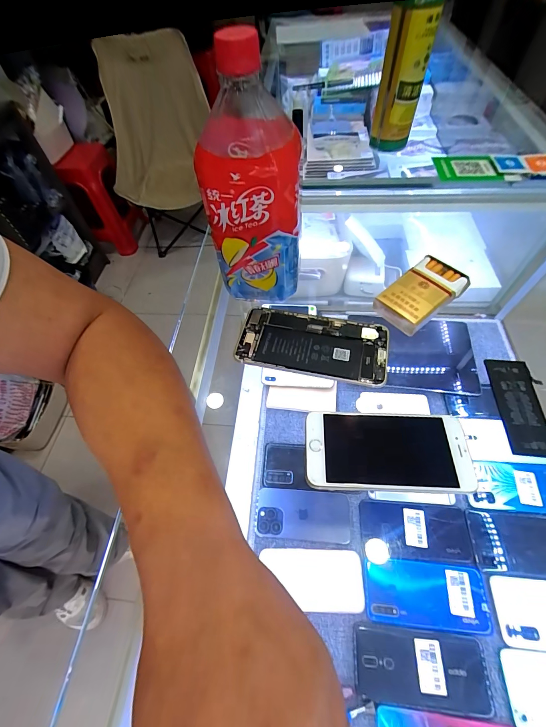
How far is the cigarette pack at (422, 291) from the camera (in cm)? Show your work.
Endpoints: (388, 322), (453, 268)
Real size: about 9.2 cm
Apparent size = sqrt((453 - 388)^2 + (322 - 268)^2) = 85 px
Focal length: about 310 px
Depth = focal length * real size / apparent size = 310 * 9.2 / 85 = 33.6 cm
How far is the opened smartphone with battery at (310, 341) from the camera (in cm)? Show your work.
Endpoints: (241, 332), (388, 356)
Real size: about 15.9 cm
Apparent size = sqrt((388 - 241)^2 + (356 - 332)^2) = 149 px
Depth = focal length * real size / apparent size = 310 * 15.9 / 149 = 33.1 cm
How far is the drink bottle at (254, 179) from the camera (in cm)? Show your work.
Endpoints: (250, 26), (244, 299)
Real size: about 26.1 cm
Apparent size = sqrt((250 - 244)^2 + (299 - 26)^2) = 273 px
Depth = focal length * real size / apparent size = 310 * 26.1 / 273 = 29.6 cm
